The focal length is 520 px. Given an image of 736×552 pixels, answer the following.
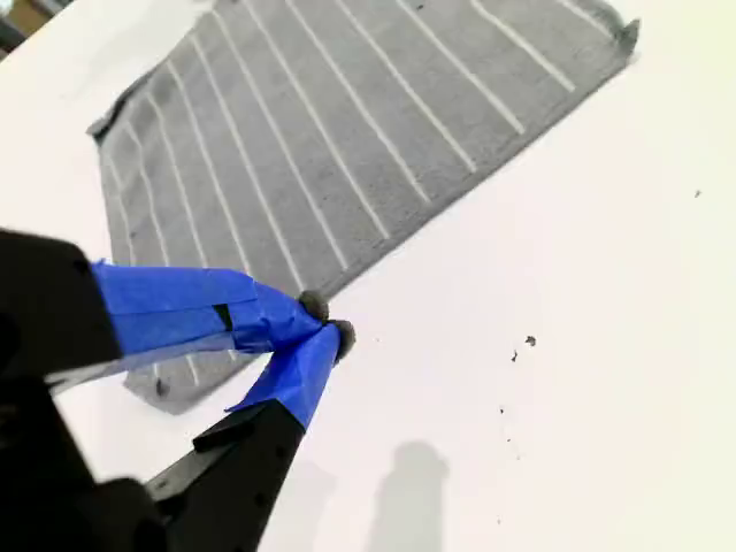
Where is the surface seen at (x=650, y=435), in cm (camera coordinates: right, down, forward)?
(8.9, 5.1, 16.7)

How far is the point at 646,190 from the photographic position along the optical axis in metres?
0.191

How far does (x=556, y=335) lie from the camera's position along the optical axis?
0.628 feet

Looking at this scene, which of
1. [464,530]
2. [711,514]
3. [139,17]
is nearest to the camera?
[711,514]

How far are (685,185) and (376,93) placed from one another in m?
0.163

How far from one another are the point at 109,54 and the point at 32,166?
132 millimetres

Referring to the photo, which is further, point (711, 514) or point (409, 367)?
point (409, 367)

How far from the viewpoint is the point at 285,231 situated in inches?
11.30

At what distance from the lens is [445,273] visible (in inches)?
8.83

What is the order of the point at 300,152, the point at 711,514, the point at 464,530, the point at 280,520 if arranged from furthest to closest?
the point at 300,152
the point at 280,520
the point at 464,530
the point at 711,514

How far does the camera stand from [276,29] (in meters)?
0.363

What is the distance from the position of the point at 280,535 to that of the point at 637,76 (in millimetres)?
241

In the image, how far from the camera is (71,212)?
1.409 feet

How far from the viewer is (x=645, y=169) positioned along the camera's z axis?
193 millimetres

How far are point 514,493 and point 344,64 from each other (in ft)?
0.810

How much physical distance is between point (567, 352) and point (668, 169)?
2.98 inches

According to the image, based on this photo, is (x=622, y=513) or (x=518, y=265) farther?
(x=518, y=265)

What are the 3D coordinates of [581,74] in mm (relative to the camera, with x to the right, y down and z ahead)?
(88, -85, 221)

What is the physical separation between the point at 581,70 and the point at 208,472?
0.708 ft

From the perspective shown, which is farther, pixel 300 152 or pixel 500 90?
pixel 300 152

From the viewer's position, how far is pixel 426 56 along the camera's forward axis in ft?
0.901

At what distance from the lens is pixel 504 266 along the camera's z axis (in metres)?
0.211

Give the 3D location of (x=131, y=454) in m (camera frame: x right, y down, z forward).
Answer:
(-0.130, 0.097, 0.283)
